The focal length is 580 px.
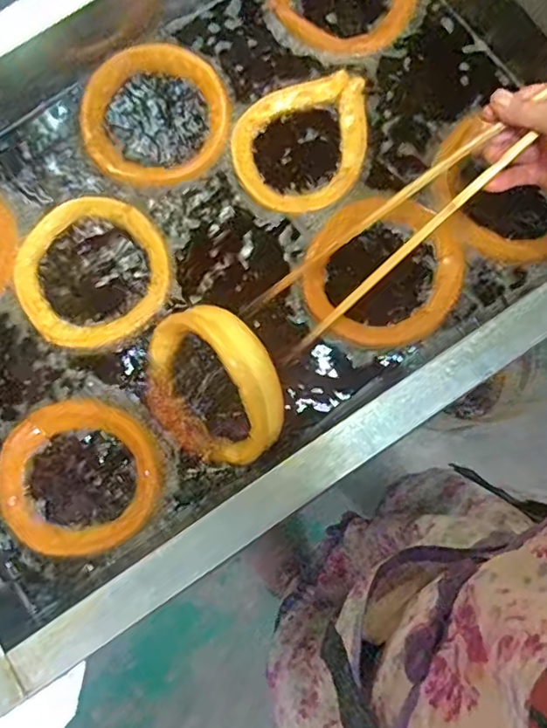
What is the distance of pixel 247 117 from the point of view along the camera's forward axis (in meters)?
0.648

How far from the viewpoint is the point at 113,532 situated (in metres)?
0.579

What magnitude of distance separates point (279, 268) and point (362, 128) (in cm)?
18.5

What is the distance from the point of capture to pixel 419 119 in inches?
25.31

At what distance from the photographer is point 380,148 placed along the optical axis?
24.99 inches

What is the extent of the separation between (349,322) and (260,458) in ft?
0.547

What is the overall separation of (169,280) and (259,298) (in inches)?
3.93

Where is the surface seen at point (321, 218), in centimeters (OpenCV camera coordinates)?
(5.1, -15.7, 62.2)

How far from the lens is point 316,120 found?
64.6 cm

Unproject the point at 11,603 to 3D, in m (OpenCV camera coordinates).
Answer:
(-0.253, 0.232, 0.558)

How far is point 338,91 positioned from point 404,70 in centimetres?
7.9

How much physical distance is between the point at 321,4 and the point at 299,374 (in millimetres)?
444

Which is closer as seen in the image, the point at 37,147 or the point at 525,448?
the point at 37,147

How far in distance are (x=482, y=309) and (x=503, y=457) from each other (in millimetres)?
697

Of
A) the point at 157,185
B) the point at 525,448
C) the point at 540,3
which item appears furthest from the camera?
the point at 525,448

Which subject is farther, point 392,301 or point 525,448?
point 525,448

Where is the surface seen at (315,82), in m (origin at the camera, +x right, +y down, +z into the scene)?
(0.047, -0.322, 0.659)

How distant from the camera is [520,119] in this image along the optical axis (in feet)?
1.458

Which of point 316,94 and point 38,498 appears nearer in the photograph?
point 38,498

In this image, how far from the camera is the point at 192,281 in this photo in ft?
2.031

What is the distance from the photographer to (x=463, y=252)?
606 mm

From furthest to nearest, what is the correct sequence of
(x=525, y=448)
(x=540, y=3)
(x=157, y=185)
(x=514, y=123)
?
1. (x=525, y=448)
2. (x=157, y=185)
3. (x=540, y=3)
4. (x=514, y=123)

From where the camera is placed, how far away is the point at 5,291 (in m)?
0.627
